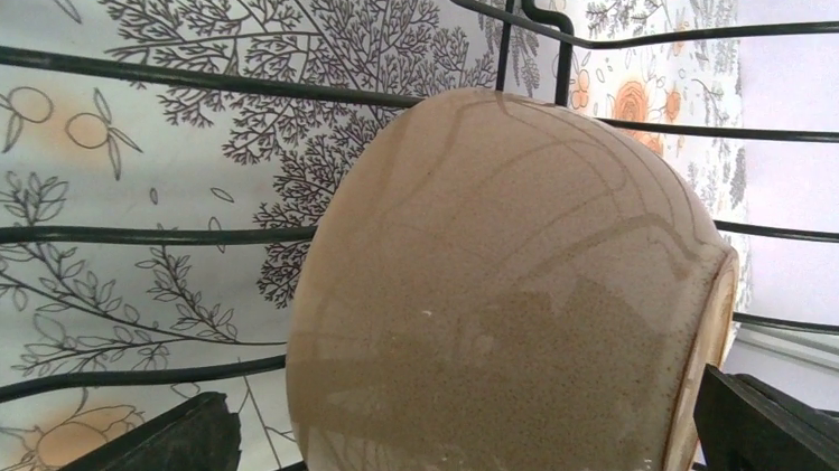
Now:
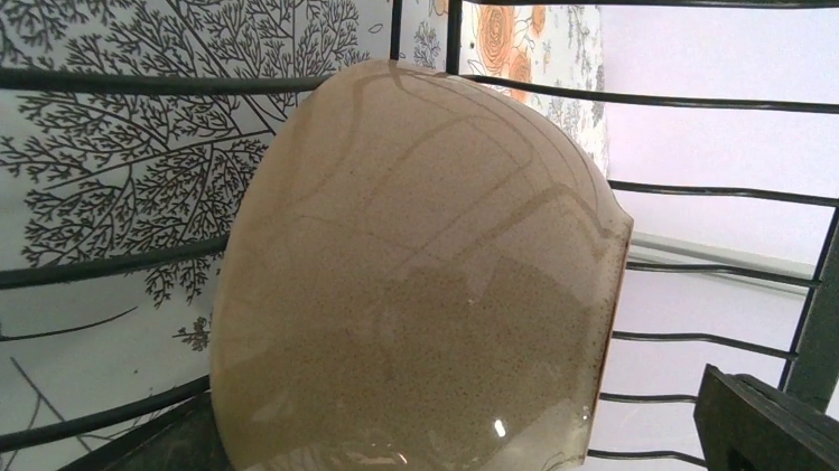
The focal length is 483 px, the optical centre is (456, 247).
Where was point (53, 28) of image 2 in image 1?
[301, 131]
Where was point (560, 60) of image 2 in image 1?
[695, 145]
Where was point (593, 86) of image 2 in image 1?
[731, 169]
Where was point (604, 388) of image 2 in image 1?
out of view
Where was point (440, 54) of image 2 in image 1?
hidden
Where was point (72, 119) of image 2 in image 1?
[300, 191]
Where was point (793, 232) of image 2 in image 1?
out of view
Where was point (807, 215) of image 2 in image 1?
out of view
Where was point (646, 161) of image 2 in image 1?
[795, 248]
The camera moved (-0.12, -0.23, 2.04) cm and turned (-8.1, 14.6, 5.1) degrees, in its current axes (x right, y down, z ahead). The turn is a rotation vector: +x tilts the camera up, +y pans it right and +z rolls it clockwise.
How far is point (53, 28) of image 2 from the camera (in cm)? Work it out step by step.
In image 1: (301, 131)
Lens distortion: small
Corrected for the turn = (301, 131) rotated by (8.1, -14.6, -5.1) degrees = (122, 57)
Parallax in x = 122 - 53 = 69 px
Pixels from centre = 122 - 456 = -334 px
Depth = (focal length × move right - pixels from centre × move ahead) / parallax = (483 × (-0.12) - (-334) × 2.04) / 69 = (-57.96 - (-681.36)) / 69 = 623.4 / 69 = 9.0 cm
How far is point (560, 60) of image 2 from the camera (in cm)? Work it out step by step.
In image 1: (695, 145)
Lens distortion: small
Corrected for the turn = (695, 145) rotated by (8.1, -14.6, -5.1) degrees = (551, 68)
Parallax in x = 551 - 560 = -9 px, too small to triangulate
Depth by eye ≈ 32.1 cm
